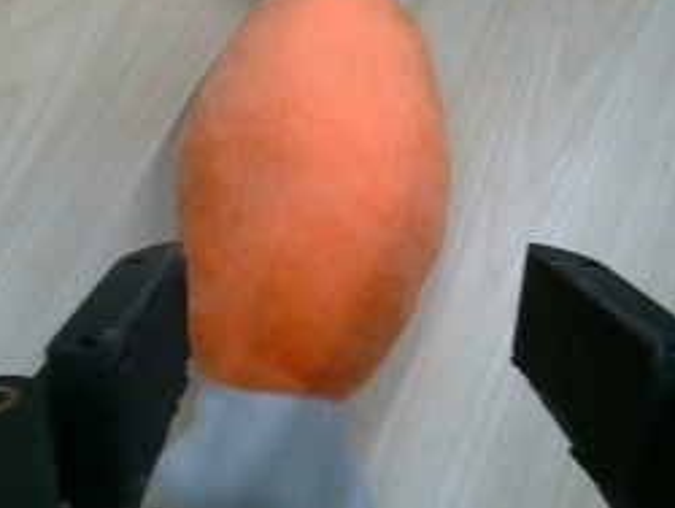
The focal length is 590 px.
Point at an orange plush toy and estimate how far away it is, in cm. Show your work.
Location: (311, 155)
Opposite edges: (178, 219), (442, 239)
Span in the image = √((442 - 178)² + (239 - 219)²) = 265 px
Actual span ≈ 6.7 cm
Depth = focal length · actual span / span in the image = 590 · 6.7 / 265 = 14.9 cm
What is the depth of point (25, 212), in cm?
18.3
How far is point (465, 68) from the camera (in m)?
0.211
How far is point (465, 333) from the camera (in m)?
0.186
